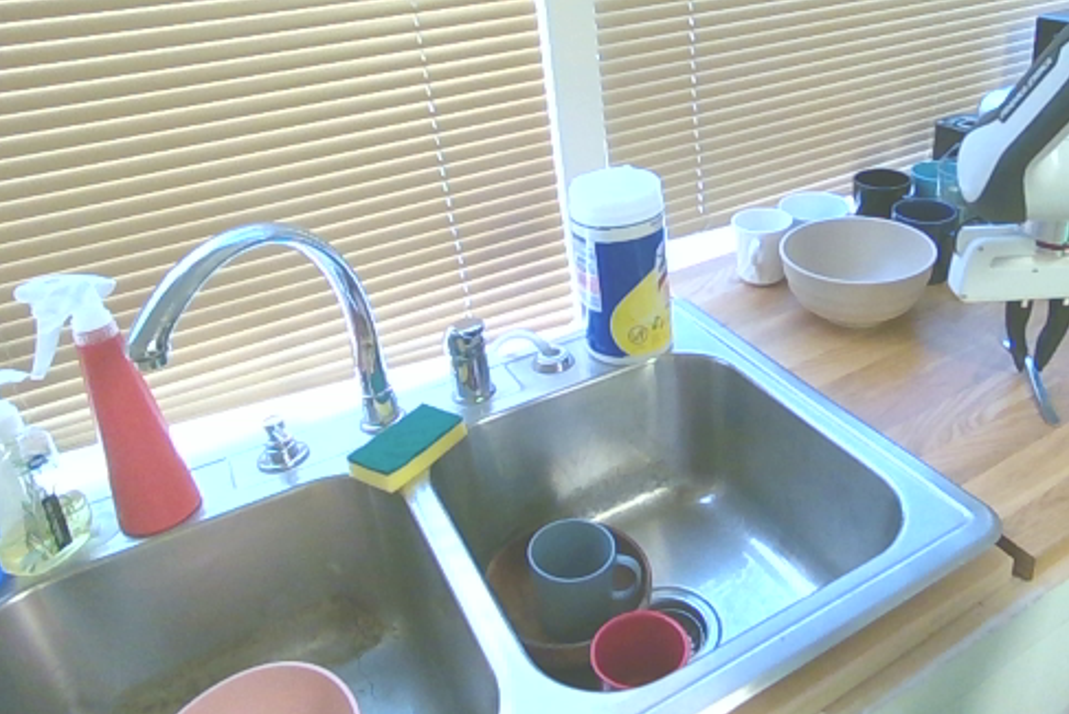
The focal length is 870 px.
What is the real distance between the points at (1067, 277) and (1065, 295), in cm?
2.7
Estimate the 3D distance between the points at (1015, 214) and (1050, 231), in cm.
13.0
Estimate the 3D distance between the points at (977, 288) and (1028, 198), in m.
0.19
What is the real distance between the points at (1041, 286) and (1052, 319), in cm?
5.5
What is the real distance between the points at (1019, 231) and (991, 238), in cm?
3.3
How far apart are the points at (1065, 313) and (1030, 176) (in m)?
0.27
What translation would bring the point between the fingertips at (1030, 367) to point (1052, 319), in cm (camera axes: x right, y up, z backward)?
1.0, 5.7, 3.3
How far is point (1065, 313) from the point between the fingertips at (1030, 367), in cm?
7.9
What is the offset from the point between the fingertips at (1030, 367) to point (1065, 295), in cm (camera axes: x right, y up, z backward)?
1.6, 8.4, 4.9
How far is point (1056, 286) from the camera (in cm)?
89.5
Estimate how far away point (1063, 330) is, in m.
0.93
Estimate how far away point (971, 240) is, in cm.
87.5
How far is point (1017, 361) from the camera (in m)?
0.94
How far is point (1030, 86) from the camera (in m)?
0.66
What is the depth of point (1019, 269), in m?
0.89
